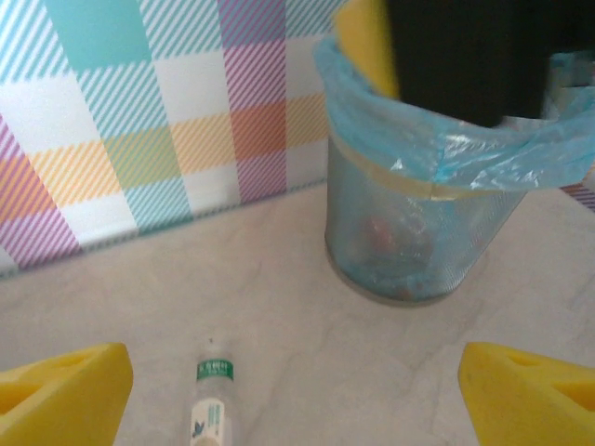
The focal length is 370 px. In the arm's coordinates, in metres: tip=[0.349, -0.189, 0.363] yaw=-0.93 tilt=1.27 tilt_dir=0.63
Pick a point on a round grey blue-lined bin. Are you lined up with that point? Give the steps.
Round grey blue-lined bin: pixel (409, 232)
Spot straight below the gripper: below the picture
Error right in the picture: about 0.129 m
Error up in the picture: about 0.232 m
Picture right, in the arm's axes = (cos(yaw), sin(yaw)) = (cos(-0.93), sin(-0.93)) = (0.598, -0.802)
Picture up, in the arm's axes = (-sin(yaw), cos(yaw)) = (0.802, 0.598)
Move = error right * picture right + error up * picture up = 0.129 * (0.598, -0.802) + 0.232 * (0.802, 0.598) = (0.263, 0.035) m
New position = tip + move = (0.349, -0.189) + (0.263, 0.035) = (0.612, -0.154) m
Length of the move = sqrt(0.263^2 + 0.035^2) = 0.265 m
Lined up (within 0.02 m)? 0.265 >= 0.02, so no
